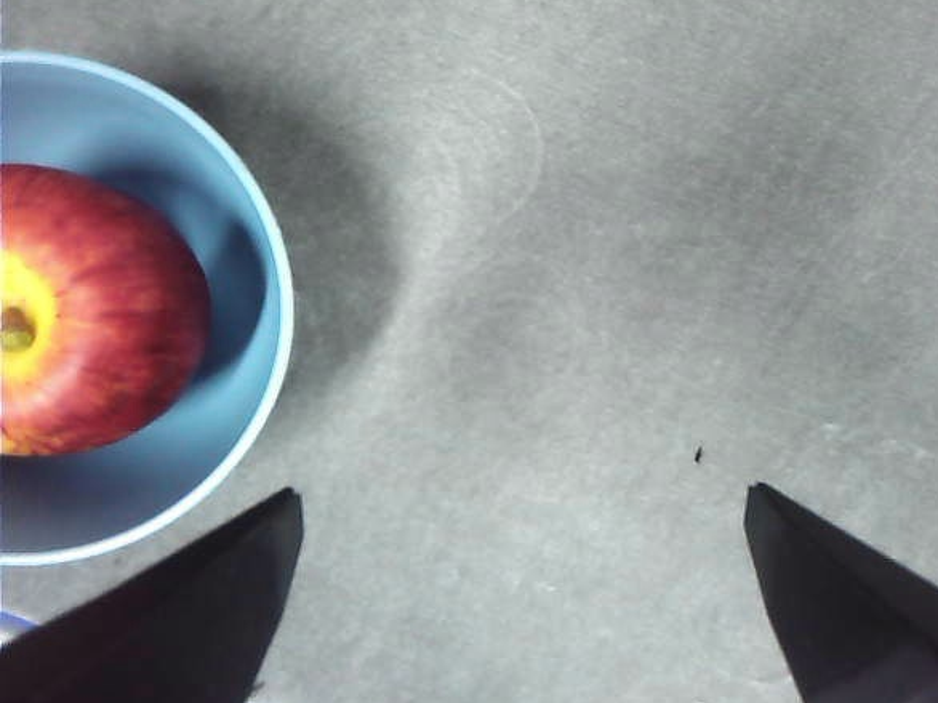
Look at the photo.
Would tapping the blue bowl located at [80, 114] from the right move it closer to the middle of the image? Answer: no
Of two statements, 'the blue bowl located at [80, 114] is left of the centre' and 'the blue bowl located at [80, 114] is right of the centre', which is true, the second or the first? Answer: the first
